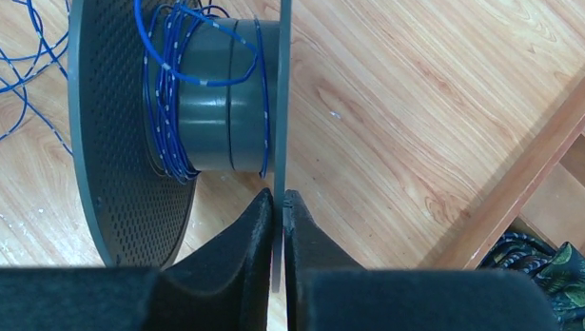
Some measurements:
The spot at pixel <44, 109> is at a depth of 31.0 cm.
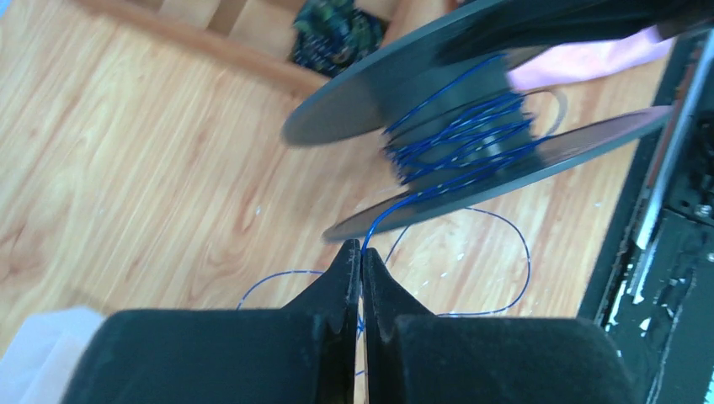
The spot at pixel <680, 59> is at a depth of 42.8 cm.
